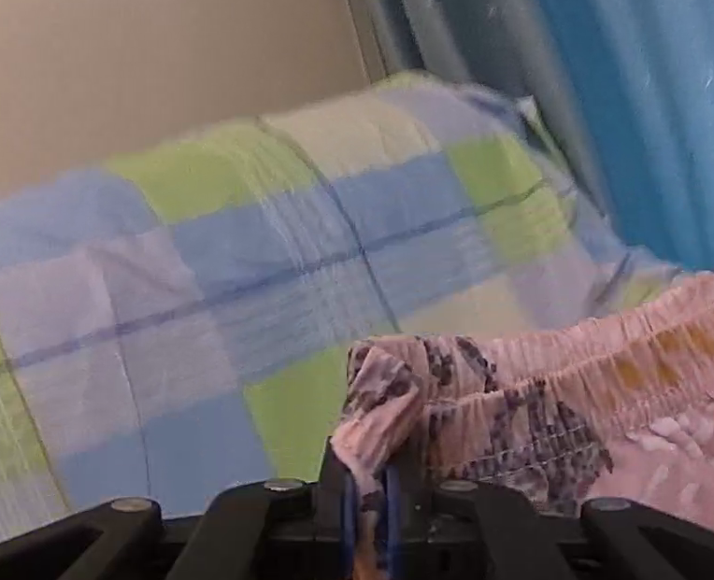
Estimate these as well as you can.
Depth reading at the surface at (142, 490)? around 18.4 in
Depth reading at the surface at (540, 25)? around 34.0 in
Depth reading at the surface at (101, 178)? around 20.8 in
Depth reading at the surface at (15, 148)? around 32.1 in
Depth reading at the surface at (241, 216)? around 23.0 in
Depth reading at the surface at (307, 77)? around 43.3 in
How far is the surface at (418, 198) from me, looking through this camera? around 27.6 in
